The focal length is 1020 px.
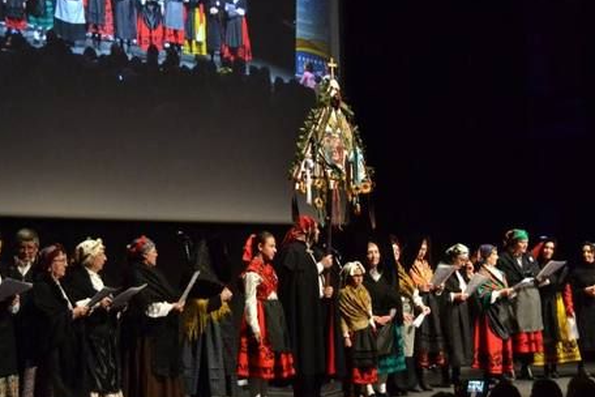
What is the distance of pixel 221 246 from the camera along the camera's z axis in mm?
6551

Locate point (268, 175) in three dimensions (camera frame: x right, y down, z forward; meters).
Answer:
(-0.27, -0.21, 9.24)

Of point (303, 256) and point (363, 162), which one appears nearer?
point (303, 256)

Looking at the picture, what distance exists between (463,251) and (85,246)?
364 cm

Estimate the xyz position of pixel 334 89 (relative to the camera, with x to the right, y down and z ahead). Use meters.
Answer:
(0.34, -1.01, 9.43)

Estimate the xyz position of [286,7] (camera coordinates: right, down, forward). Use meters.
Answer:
(-0.10, -1.76, 9.43)

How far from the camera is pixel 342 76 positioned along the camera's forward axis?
10487mm

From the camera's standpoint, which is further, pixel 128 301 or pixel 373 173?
pixel 373 173

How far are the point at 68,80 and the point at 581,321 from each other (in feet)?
15.4

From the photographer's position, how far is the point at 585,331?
8.63 metres

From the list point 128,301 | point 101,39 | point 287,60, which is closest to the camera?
point 128,301

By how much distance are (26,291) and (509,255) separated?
14.5 feet

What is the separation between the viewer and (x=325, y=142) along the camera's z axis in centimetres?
945

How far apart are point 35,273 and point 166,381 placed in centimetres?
112

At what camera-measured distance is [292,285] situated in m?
6.98

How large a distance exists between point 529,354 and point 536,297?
19.5 inches

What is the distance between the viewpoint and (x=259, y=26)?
9122mm

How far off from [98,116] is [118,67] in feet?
1.44

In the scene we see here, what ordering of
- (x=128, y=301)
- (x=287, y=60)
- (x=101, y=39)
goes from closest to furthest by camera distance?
(x=128, y=301) < (x=101, y=39) < (x=287, y=60)

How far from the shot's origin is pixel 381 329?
24.6 ft

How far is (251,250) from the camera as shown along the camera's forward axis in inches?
273

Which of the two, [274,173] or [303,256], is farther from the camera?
[274,173]

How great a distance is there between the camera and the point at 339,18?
10163 mm
